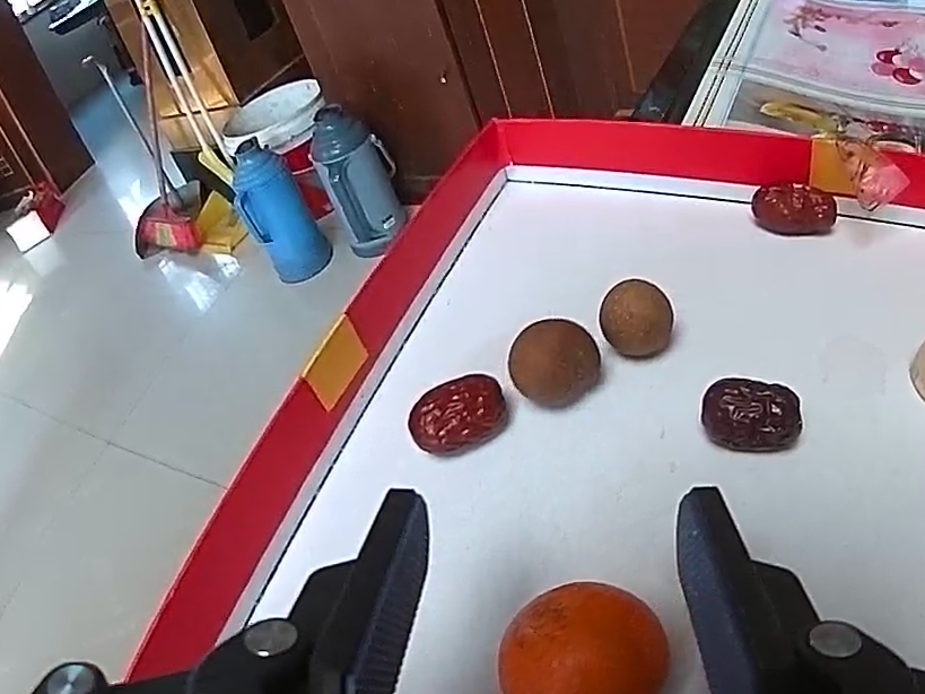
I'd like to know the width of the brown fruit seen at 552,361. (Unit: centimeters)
Looks like 2.5 cm.
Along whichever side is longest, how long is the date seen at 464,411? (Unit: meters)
It's about 0.028 m long.
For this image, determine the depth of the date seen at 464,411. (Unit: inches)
Roughly 7.3 in from the viewpoint.
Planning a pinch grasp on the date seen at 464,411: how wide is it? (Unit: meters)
Around 0.019 m across.
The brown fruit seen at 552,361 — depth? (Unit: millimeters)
185 mm.
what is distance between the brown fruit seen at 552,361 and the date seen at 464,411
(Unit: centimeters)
Around 2.7 cm.
